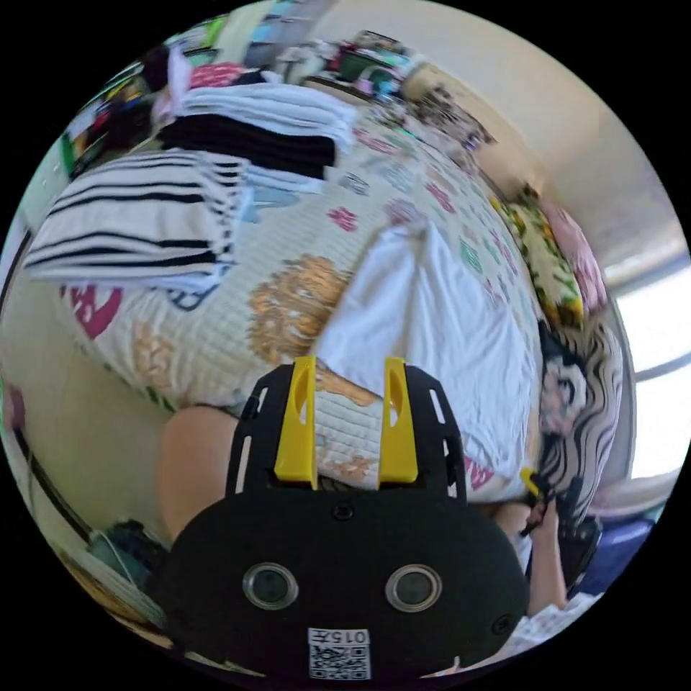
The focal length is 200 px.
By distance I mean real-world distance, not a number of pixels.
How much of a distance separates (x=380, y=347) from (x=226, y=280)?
0.166 metres

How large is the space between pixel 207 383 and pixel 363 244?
0.759 feet

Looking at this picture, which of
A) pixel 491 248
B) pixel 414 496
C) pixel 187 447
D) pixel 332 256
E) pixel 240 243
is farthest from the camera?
pixel 491 248

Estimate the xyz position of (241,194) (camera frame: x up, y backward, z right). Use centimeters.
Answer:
(17.3, -16.0, -11.6)

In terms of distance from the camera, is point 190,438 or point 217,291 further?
point 217,291

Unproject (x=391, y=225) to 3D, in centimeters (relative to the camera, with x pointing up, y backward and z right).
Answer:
(19.3, -26.5, 6.5)

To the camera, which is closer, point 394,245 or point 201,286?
point 201,286

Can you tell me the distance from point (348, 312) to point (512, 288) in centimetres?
54.8

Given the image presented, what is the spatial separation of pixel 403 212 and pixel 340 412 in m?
0.329

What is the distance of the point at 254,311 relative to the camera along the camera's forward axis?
0.164 m

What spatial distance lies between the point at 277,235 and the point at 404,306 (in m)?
0.168

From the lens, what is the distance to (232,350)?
0.149m

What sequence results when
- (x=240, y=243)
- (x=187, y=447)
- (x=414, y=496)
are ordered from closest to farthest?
(x=414, y=496), (x=187, y=447), (x=240, y=243)

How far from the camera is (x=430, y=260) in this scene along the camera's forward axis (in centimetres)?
26.9

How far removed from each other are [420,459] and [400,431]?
0.045 ft

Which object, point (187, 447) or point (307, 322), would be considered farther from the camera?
point (307, 322)

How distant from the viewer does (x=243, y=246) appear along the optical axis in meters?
0.172

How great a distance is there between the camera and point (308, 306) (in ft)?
0.617

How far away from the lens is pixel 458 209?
41.9 centimetres

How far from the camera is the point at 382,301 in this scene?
0.225m

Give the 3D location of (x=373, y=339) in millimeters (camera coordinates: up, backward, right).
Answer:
(15, -210, 27)

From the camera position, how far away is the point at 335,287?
206 mm

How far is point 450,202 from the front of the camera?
40.7 centimetres
